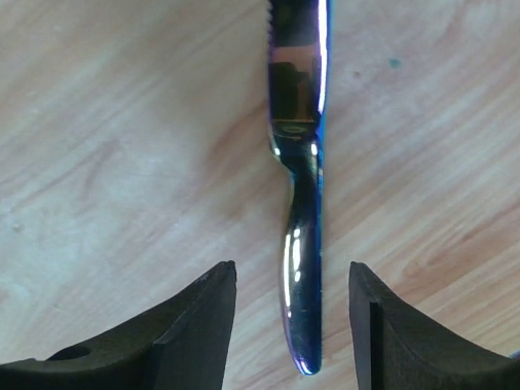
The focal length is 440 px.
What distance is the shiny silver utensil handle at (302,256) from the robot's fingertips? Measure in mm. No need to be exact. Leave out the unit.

24

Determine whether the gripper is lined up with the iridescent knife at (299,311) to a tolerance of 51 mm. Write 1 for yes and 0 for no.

1

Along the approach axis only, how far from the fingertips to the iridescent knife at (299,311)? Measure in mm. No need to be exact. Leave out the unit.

7

